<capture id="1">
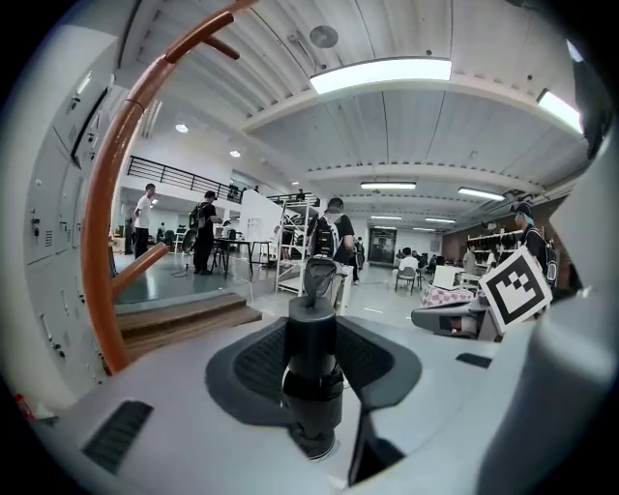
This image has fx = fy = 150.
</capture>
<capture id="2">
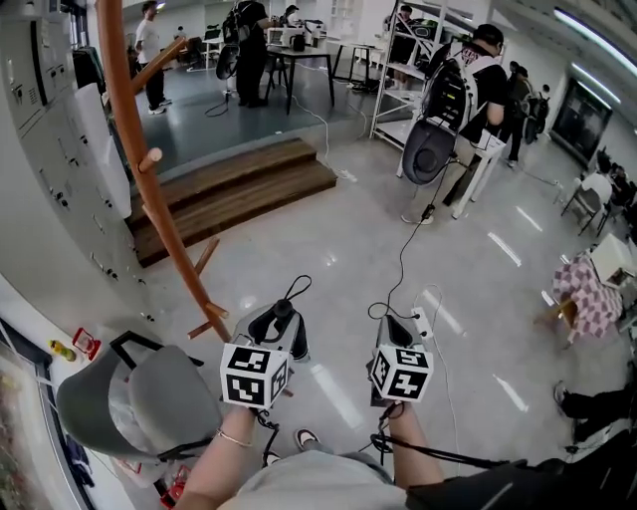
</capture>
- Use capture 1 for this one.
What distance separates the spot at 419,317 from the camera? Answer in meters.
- roughly 0.18 m
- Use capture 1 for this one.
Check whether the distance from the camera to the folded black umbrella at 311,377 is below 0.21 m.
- yep
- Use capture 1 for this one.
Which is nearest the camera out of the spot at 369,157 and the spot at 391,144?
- the spot at 391,144
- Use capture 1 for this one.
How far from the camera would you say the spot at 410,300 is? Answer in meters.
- roughly 2.99 m
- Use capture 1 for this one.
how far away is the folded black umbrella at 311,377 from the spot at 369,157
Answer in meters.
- roughly 3.21 m
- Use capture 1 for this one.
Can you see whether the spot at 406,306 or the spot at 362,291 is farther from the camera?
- the spot at 362,291
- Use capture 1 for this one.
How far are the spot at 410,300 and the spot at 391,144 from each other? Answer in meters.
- roughly 3.35 m
